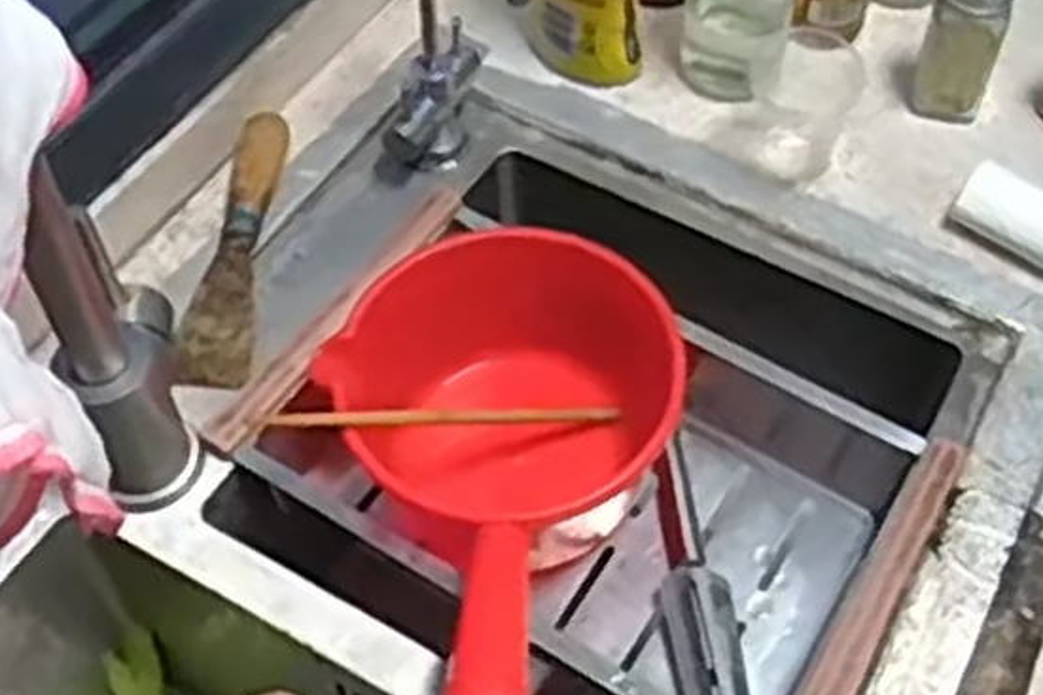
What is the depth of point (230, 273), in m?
0.757
